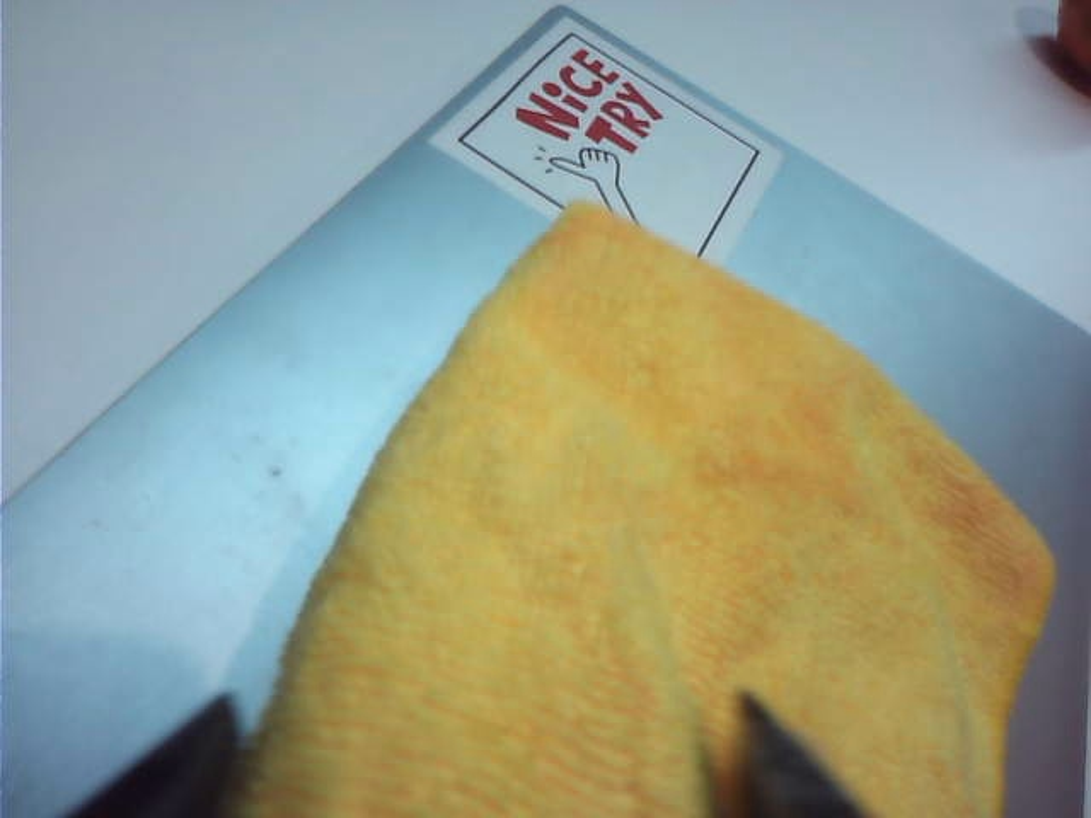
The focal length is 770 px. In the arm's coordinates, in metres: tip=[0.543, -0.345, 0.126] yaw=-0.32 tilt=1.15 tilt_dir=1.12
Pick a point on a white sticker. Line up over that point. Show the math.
White sticker: pixel (599, 135)
Spot straight below the gripper: (450, 758)
Gap right in the image ~ 0.031 m
Gap up in the image ~ 0.188 m
Image right, in the arm's axes = (cos(yaw), sin(yaw)) = (cos(-0.32), sin(-0.32)) = (0.949, -0.315)
Image up, in the arm's axes = (-sin(yaw), cos(yaw)) = (0.315, 0.949)
Move = gap right * image right + gap up * image up = 0.031 * (0.949, -0.315) + 0.188 * (0.315, 0.949) = (0.089, 0.169) m
New position = tip + move = (0.543, -0.345) + (0.089, 0.169) = (0.632, -0.176) m
Distance to move = sqrt(0.089**2 + 0.169**2) = 0.191 m
Lined up already (within 0.02 m)? 0.191 >= 0.02, so no
